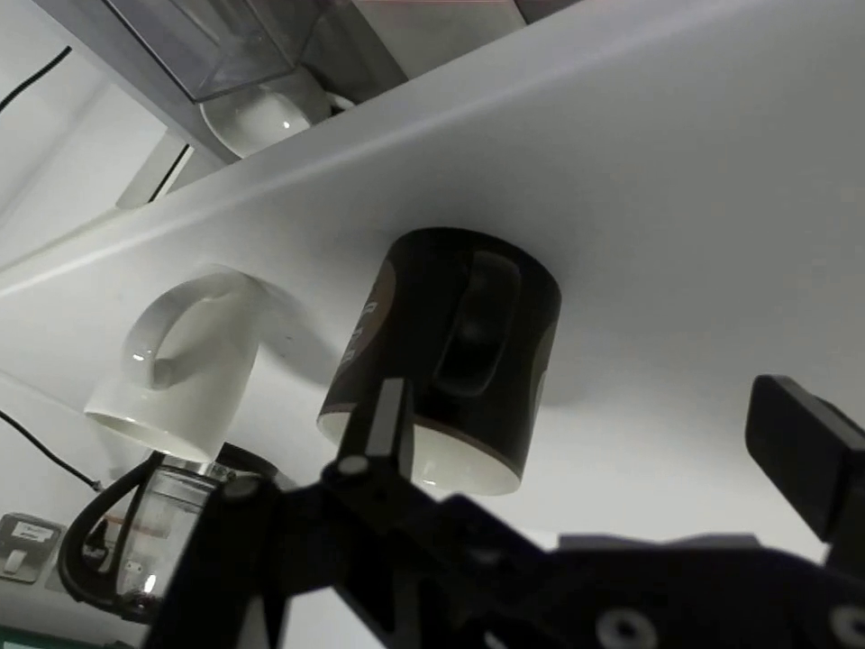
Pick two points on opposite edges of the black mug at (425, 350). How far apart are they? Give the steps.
Real size ≈ 8.2 cm
Edge pixels: (355, 329), (540, 385)
Apparent size = √((540 − 355)² + (385 − 329)²) = 193 px
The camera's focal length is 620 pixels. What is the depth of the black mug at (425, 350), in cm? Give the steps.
Distance = focal length × real size / apparent size = 620 × 8.2 / 193 = 26.3 cm
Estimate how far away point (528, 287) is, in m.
0.261
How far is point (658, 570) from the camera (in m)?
0.084
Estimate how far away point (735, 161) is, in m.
0.192
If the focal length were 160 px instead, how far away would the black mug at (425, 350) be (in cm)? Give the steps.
Distance = focal length × real size / apparent size = 160 × 8.2 / 193 = 6.8 cm
